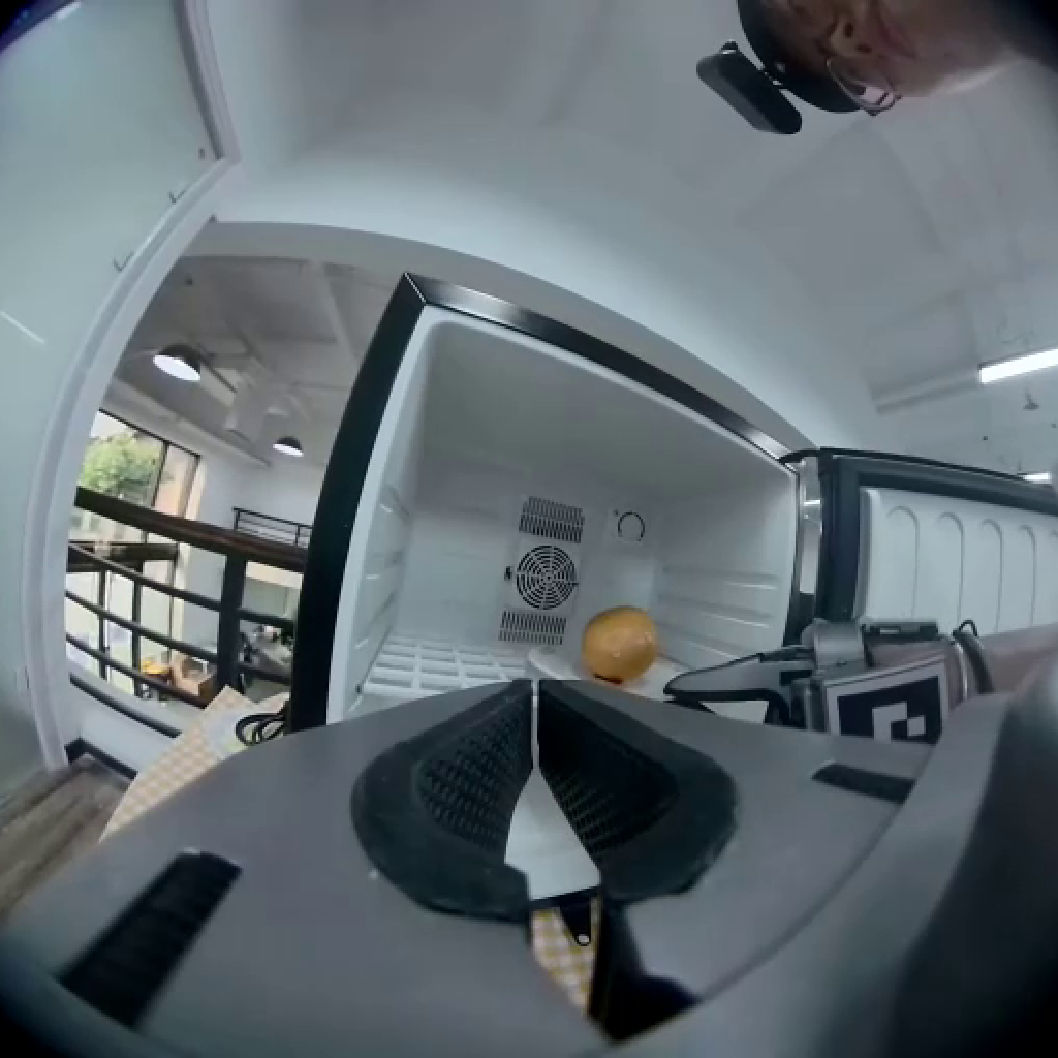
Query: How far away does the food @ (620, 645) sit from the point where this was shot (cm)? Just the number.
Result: 26.0
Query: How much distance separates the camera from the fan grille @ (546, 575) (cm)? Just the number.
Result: 39.8
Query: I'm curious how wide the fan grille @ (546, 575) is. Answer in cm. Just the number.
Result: 8.1
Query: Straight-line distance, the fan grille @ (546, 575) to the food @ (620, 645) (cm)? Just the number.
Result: 15.6
